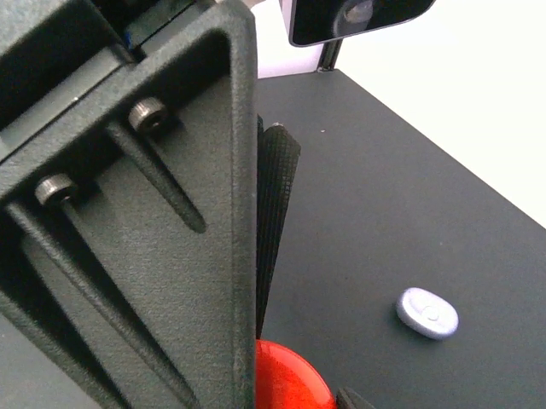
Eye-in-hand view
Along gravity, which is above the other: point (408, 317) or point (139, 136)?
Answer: Point (139, 136).
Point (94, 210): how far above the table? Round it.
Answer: About 12 in.
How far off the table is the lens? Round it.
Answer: About 14 in.
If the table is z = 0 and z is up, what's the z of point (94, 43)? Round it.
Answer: About 13 in.
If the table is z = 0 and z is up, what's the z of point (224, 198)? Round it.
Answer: About 12 in.
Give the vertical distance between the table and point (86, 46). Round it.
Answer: About 13 in.
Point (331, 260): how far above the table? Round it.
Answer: About 0 in.
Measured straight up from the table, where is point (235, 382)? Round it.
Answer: About 11 in.
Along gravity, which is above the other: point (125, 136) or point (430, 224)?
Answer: Point (125, 136).
